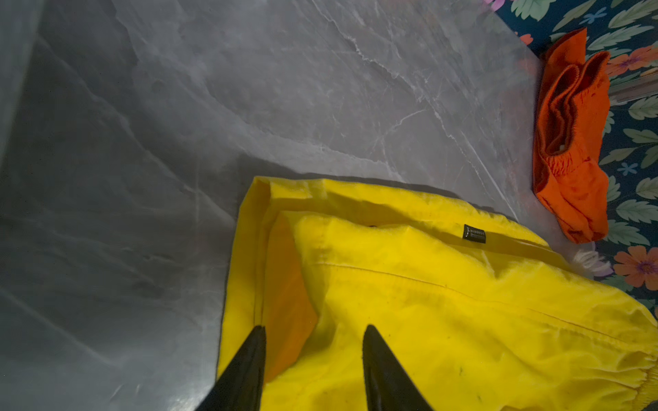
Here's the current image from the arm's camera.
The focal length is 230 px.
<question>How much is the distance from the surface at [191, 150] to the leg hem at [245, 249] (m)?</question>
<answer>That's roughly 0.057m.</answer>
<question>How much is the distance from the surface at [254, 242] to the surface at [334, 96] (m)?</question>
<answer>That's roughly 0.113m.</answer>
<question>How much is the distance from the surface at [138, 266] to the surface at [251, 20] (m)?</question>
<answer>That's roughly 0.143m.</answer>
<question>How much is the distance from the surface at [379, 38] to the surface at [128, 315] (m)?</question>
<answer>That's roughly 0.247m.</answer>
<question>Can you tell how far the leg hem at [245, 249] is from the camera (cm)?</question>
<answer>The leg hem at [245, 249] sits about 13.0cm away.</answer>
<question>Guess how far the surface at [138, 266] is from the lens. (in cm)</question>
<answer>It's 10.8cm away.</answer>
